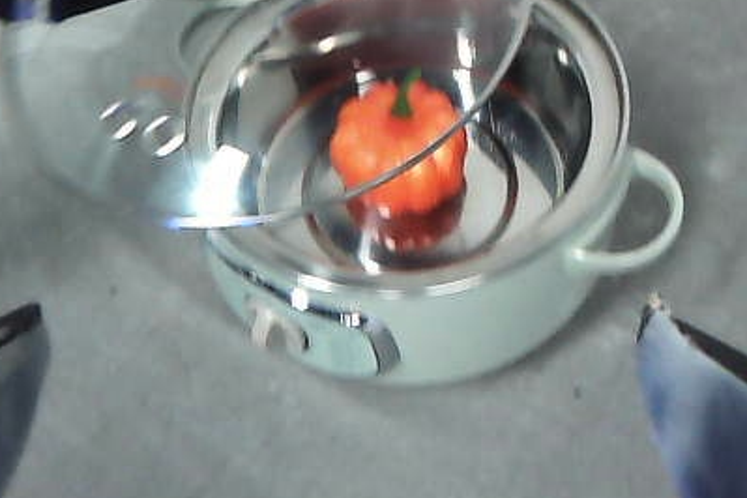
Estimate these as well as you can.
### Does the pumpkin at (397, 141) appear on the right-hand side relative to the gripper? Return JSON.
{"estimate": true}

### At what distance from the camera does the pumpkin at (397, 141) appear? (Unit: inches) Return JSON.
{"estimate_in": 18.8}

